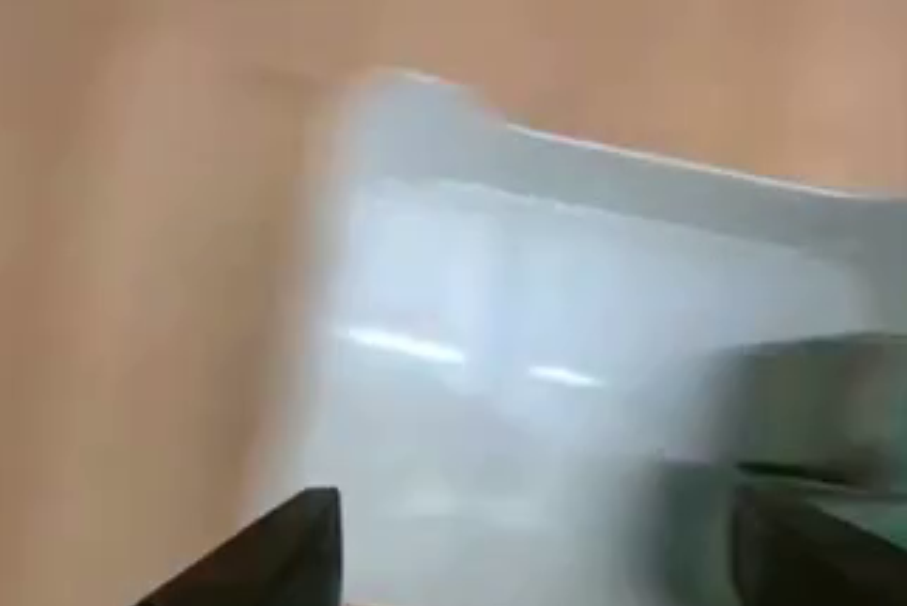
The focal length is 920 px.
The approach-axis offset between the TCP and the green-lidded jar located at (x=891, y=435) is 111 mm.
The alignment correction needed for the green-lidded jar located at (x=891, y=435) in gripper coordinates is 99 mm to the right and 39 mm down.
